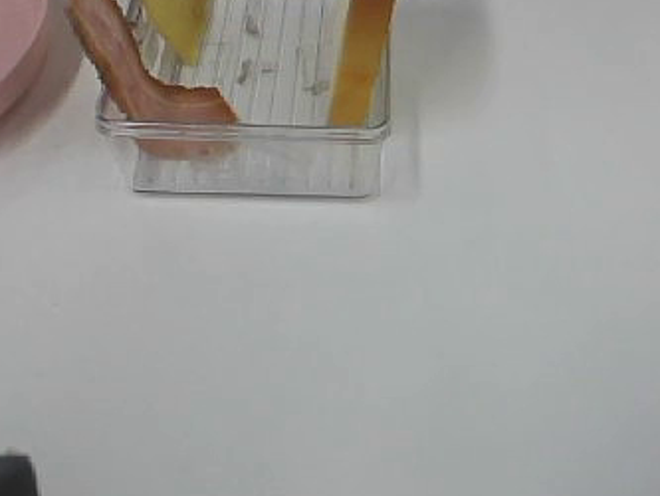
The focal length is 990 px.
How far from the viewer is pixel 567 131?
502 millimetres

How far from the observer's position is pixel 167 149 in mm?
460

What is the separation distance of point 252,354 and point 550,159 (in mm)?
182

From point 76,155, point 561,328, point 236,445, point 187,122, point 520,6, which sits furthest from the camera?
point 520,6

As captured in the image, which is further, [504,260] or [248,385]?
[504,260]

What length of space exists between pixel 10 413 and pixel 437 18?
1.039ft

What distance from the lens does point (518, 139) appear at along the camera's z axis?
499 mm

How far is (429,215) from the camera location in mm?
468

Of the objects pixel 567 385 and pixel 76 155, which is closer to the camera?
pixel 567 385

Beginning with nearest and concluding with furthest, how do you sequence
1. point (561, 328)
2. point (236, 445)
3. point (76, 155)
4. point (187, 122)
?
point (236, 445) → point (561, 328) → point (187, 122) → point (76, 155)

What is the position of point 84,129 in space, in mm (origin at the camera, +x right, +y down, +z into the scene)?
(-125, -60, 509)

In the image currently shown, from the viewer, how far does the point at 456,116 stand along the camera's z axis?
511mm

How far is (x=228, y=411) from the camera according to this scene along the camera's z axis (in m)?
0.40

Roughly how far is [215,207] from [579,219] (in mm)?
173

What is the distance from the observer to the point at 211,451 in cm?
39.0

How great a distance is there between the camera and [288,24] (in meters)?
0.56

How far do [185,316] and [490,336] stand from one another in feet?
0.43

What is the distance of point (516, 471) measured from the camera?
0.38 meters

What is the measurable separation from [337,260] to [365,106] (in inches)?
2.98

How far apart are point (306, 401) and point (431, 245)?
3.95 inches

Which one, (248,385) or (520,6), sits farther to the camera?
(520,6)

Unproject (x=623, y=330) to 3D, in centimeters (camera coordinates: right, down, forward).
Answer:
(12.6, 3.5, 42.3)

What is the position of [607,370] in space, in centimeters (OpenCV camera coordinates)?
(11.5, 5.1, 41.0)
